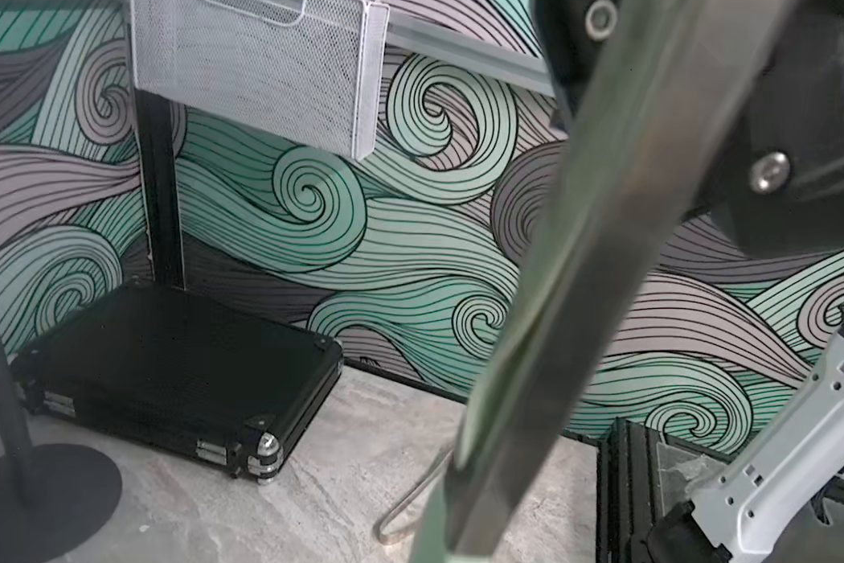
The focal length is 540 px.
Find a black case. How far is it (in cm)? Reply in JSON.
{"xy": [168, 370], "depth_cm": 60.7}
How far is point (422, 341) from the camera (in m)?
0.83
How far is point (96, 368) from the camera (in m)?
0.59
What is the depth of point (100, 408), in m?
0.58
